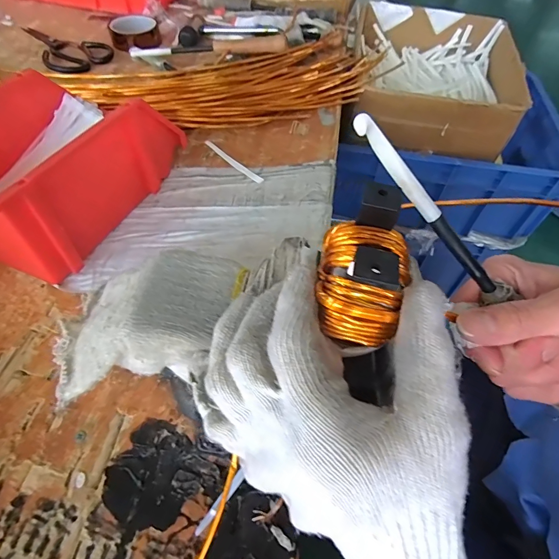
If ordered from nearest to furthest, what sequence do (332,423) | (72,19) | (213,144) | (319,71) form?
1. (332,423)
2. (213,144)
3. (319,71)
4. (72,19)

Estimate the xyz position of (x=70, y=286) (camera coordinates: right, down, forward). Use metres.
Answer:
(-0.216, 0.007, 0.391)

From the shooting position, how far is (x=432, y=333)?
0.17 meters

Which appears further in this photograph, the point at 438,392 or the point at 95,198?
the point at 95,198

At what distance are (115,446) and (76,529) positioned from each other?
5.7 centimetres

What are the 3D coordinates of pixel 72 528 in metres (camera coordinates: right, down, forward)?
(-0.147, 0.177, 0.267)

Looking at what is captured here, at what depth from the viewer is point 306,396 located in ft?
0.53

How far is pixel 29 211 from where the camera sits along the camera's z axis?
32.0 centimetres

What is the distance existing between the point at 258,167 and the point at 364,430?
42.8 centimetres

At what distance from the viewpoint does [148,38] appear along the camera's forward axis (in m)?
0.75

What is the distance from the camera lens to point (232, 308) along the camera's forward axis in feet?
0.72

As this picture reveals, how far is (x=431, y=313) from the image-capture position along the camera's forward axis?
0.18m

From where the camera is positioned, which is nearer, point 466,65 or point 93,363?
point 93,363

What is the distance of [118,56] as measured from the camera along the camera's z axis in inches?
28.34

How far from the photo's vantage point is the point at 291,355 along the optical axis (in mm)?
169

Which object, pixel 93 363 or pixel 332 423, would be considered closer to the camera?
pixel 332 423

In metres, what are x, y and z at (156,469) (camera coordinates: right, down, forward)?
(-0.095, 0.147, 0.290)

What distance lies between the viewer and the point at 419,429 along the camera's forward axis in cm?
16.4

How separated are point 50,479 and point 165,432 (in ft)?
0.29

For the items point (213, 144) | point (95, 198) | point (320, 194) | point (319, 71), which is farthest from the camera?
point (319, 71)

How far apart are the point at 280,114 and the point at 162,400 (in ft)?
1.55

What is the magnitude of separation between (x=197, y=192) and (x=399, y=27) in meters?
0.78

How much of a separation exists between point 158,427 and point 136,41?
29.17 inches
